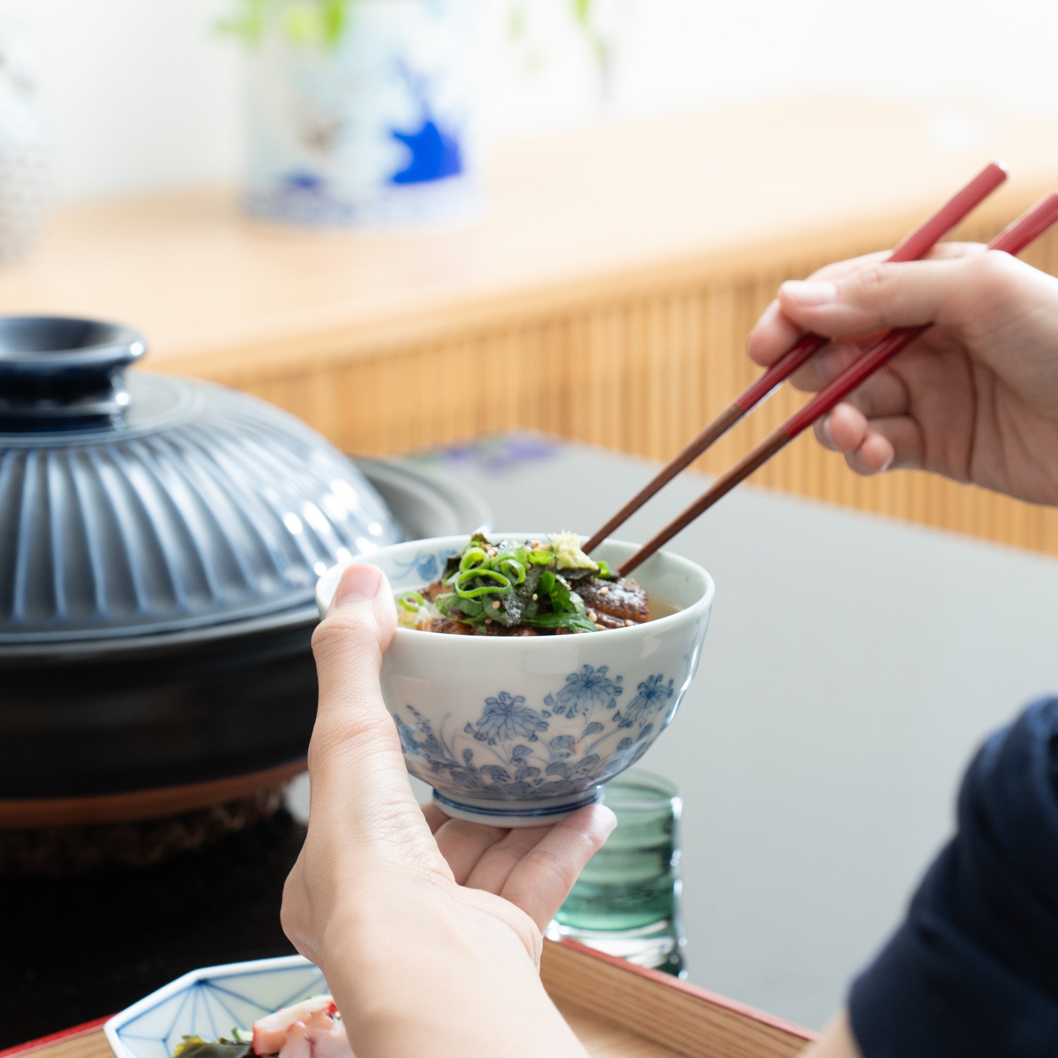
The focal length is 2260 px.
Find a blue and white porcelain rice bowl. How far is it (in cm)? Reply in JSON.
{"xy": [535, 691], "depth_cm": 62.7}
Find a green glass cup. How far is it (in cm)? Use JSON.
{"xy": [632, 879], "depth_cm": 77.0}
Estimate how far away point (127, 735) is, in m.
0.741
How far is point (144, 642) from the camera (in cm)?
74.2
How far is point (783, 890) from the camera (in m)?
0.815
